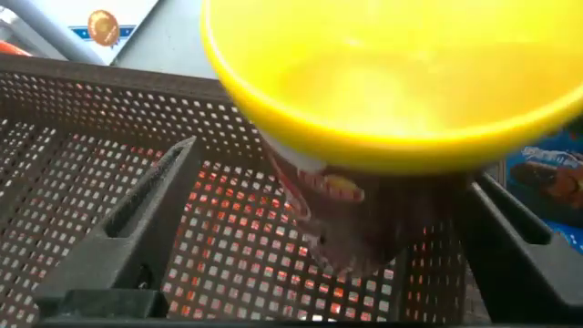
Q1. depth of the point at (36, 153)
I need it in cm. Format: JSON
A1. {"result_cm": 32.1}

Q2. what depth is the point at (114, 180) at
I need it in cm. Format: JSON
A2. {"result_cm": 29.6}

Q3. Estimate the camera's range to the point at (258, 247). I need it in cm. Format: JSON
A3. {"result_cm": 25.3}

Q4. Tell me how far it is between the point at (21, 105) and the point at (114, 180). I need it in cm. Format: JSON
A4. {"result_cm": 13.4}

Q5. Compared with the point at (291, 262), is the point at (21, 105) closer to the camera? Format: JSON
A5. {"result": false}

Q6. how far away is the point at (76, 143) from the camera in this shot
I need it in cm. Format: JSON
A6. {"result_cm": 32.1}

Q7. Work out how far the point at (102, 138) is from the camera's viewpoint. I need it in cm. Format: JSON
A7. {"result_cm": 31.9}

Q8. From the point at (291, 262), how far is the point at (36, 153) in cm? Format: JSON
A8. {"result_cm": 29.9}

